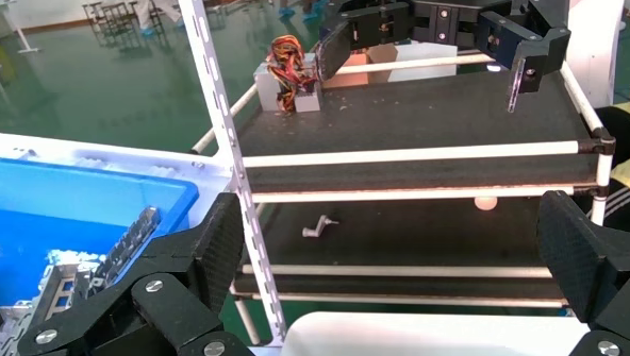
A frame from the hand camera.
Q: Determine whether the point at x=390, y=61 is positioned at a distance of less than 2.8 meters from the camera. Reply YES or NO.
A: YES
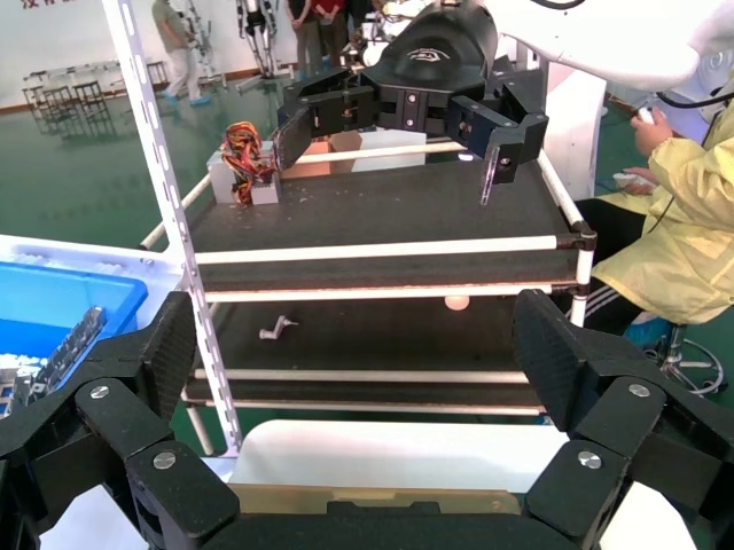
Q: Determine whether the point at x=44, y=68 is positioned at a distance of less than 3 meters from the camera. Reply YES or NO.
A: NO
